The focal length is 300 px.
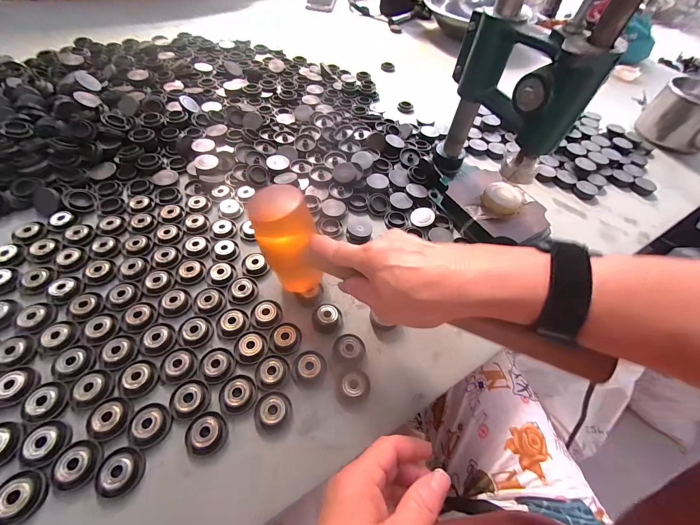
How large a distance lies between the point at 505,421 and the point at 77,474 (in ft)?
1.33

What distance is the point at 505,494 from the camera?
0.33 m

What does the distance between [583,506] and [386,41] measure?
0.99m

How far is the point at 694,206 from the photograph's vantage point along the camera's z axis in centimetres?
50.3

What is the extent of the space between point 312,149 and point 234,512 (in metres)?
0.44

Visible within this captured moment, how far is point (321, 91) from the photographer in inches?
23.55

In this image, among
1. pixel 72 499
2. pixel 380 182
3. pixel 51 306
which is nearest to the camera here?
pixel 72 499

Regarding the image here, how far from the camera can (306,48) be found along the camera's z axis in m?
0.73

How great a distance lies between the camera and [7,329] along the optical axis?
289 millimetres

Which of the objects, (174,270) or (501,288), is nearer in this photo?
(501,288)

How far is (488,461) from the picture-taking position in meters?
0.34

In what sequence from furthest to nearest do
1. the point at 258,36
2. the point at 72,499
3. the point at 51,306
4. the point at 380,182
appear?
1. the point at 258,36
2. the point at 380,182
3. the point at 51,306
4. the point at 72,499

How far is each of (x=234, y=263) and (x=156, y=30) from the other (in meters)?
0.70

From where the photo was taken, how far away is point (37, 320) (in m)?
0.29

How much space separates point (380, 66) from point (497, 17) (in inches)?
17.69

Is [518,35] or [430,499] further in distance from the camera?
[518,35]

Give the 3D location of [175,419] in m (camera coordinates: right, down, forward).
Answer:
(-0.151, 0.135, 0.259)

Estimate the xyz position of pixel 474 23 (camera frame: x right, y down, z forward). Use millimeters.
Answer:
(140, -269, 339)

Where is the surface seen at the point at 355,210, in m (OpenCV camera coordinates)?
(0.008, -0.072, 0.423)

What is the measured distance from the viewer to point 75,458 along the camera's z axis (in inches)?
9.09

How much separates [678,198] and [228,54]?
89.1cm

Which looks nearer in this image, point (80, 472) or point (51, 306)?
point (80, 472)

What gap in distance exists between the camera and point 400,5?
92.0 cm
